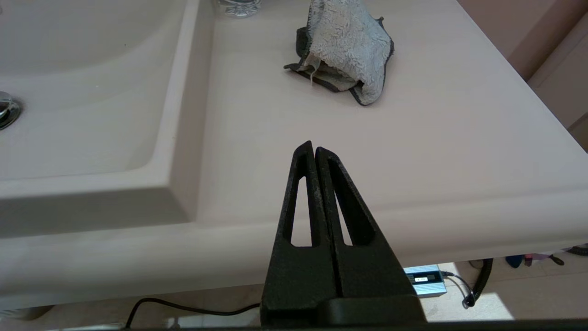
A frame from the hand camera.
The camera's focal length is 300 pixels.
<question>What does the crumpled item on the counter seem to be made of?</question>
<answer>Textured fabric</answer>
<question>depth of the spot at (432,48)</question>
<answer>37.3 cm.</answer>
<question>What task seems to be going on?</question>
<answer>Wiping or tidying a sink counter</answer>
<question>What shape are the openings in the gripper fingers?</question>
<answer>Roughly triangular, narrow and tapered</answer>
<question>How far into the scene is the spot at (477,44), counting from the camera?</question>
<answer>38.0 cm.</answer>
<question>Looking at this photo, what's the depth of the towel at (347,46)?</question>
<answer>28.5 cm.</answer>
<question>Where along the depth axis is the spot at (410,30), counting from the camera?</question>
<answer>39.4 cm.</answer>
